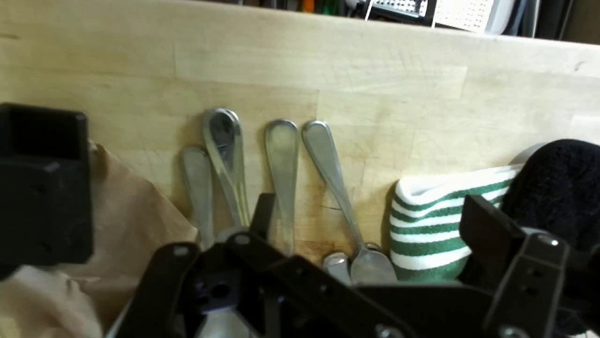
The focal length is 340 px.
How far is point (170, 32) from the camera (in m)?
0.204
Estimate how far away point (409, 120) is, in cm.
24.7
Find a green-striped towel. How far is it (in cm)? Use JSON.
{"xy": [430, 250], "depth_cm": 26.5}
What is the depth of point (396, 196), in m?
0.257
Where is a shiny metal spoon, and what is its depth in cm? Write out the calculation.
Position in the image: (221, 130)
Edge pixels: (218, 108), (234, 225)
Size in pixels = √((234 − 218)² + (225 − 108)²) = 118 px
True size ≈ 8.6 cm
Depth = focal length × true size ÷ size in pixels = 340 × 8.6 ÷ 118 = 24.8 cm
